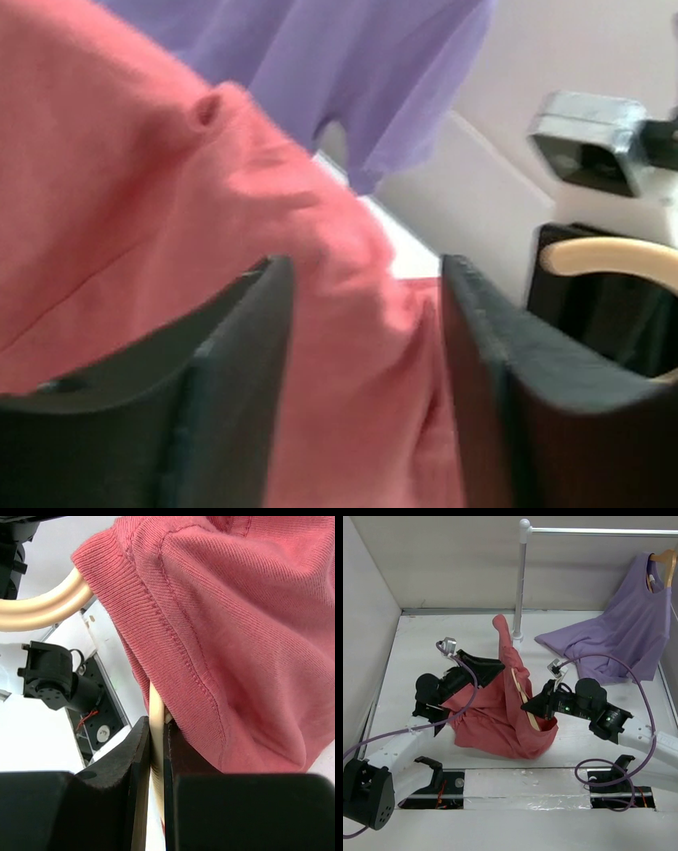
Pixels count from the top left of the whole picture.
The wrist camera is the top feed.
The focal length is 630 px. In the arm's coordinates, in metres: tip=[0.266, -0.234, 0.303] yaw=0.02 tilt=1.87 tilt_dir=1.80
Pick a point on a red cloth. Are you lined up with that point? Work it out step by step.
Red cloth: at (31, 156)
Going straight down, the gripper lands at: (335, 299)
Error right in the picture ≈ -0.083 m
Error up in the picture ≈ 0.030 m
Picture right, in the arm's axes = (cos(yaw), sin(yaw)) = (cos(0.02), sin(0.02)) = (1.000, 0.020)
Picture up, in the arm's axes = (-sin(yaw), cos(yaw)) = (-0.020, 1.000)
Move = error right × picture right + error up × picture up = -0.083 × (1.000, 0.020) + 0.030 × (-0.020, 1.000) = (-0.084, 0.028) m
Target = tip + move = (0.266, -0.234) + (-0.084, 0.028) = (0.182, -0.206) m
Distance to move = √((-0.084)² + 0.028²) = 0.089 m
Lined up (within 0.02 m)? 0.089 ≥ 0.02, so no
